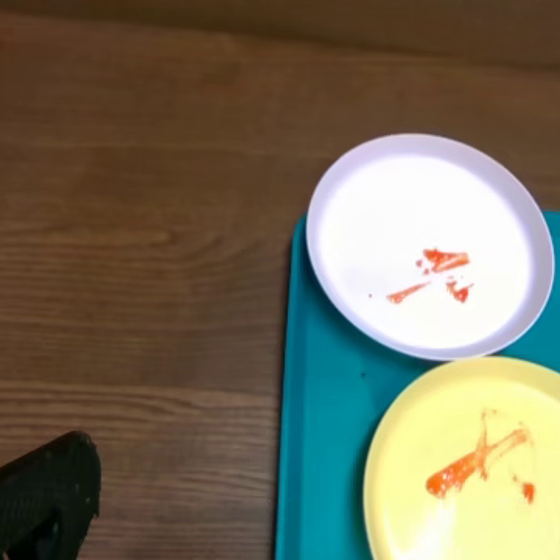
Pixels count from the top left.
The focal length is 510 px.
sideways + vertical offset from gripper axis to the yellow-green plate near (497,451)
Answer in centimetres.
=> 9.8 centimetres to the right, then 16.5 centimetres down
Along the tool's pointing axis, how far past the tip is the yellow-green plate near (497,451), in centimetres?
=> 16.8 centimetres
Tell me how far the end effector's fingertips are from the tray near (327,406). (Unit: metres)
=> 0.237 metres
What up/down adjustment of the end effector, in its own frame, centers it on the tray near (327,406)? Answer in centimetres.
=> 14.4 centimetres down
